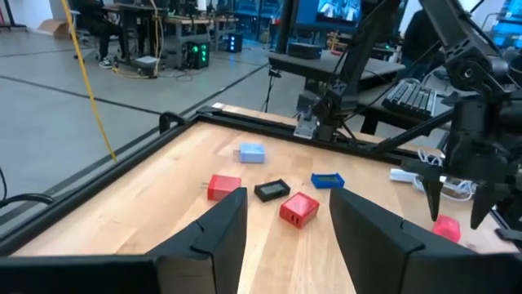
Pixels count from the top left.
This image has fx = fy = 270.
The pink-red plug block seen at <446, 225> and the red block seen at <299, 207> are 0.25 meters apart.
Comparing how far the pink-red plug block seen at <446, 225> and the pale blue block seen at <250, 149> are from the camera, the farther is the pale blue block.
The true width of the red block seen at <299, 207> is 0.05 meters.
